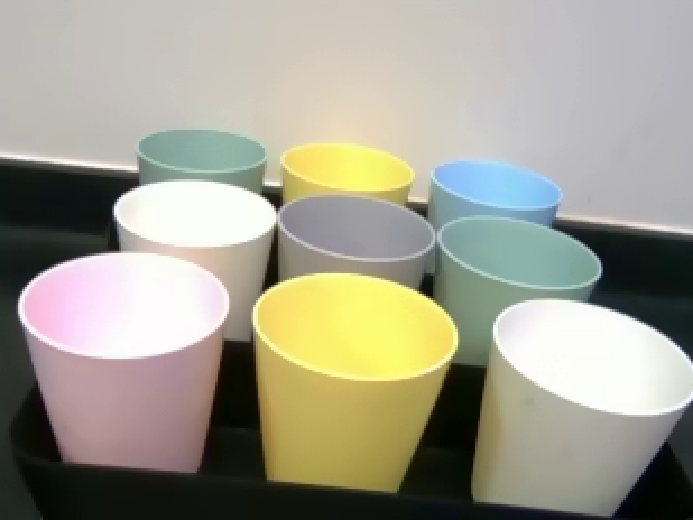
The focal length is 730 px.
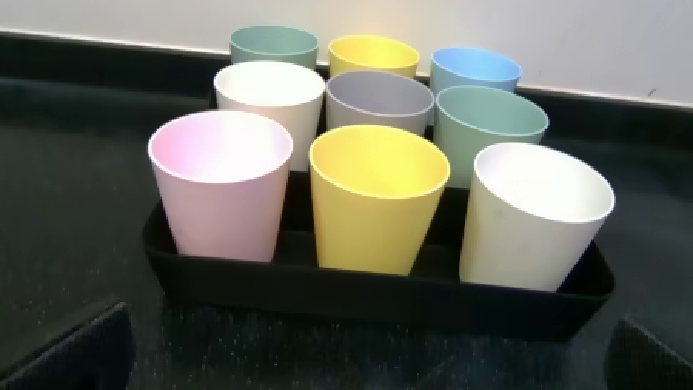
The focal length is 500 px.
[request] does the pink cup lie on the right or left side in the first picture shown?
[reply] Left.
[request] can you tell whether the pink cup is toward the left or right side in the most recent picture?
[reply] Left.
